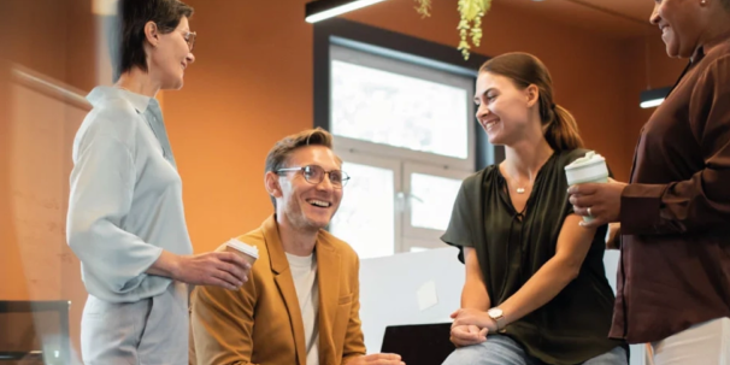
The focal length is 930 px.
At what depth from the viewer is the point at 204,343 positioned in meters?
2.43

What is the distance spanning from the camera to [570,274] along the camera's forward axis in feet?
7.42

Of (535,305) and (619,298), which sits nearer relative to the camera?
(619,298)

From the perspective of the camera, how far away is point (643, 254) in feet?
5.53

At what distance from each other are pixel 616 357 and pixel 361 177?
4444mm

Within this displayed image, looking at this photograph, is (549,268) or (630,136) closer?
(549,268)

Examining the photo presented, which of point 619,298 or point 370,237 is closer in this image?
point 619,298

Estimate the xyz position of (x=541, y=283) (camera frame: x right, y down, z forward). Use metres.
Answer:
(0.42, 0.24, 2.24)

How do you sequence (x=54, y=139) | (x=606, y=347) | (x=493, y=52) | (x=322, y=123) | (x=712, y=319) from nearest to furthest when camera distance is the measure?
1. (x=54, y=139)
2. (x=712, y=319)
3. (x=606, y=347)
4. (x=322, y=123)
5. (x=493, y=52)

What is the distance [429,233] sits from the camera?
696 centimetres

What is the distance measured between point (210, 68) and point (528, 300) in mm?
3730

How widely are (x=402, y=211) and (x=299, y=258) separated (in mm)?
4153

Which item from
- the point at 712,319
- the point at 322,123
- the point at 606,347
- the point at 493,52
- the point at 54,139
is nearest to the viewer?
the point at 54,139

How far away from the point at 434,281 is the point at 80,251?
2.52 metres

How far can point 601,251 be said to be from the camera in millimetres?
2364

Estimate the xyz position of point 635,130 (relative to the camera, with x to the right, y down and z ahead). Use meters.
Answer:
(2.37, -0.45, 8.20)

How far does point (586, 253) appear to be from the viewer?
2.29 meters

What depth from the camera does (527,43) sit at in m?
7.60

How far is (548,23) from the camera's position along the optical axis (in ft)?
25.5

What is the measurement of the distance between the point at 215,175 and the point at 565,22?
3.74 meters

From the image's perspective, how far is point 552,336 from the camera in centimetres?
224

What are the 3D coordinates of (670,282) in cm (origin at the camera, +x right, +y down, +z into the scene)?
(53, 17, 164)

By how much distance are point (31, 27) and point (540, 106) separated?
77.1 inches
